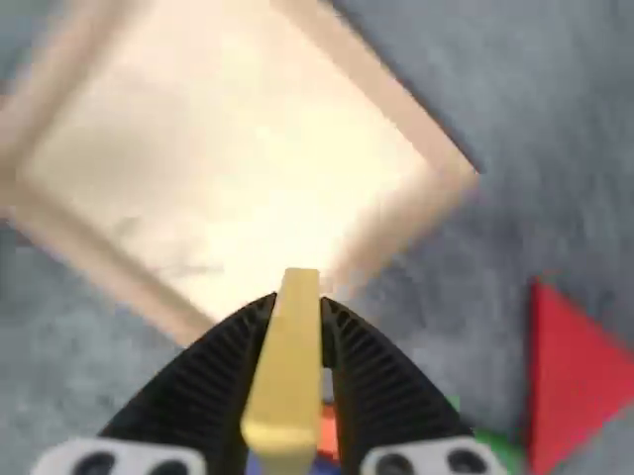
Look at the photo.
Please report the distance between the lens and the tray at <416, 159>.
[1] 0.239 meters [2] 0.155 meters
[2] 0.155 meters
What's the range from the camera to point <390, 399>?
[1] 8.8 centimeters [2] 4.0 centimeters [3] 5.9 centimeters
[1] 8.8 centimeters
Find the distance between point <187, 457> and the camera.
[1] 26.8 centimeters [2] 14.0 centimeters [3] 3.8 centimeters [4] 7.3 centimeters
[4] 7.3 centimeters
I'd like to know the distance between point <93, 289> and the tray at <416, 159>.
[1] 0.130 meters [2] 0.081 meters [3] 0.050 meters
[1] 0.130 meters
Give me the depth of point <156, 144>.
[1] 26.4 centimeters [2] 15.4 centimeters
[2] 15.4 centimeters
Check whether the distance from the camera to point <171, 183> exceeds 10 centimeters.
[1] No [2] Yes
[2] Yes
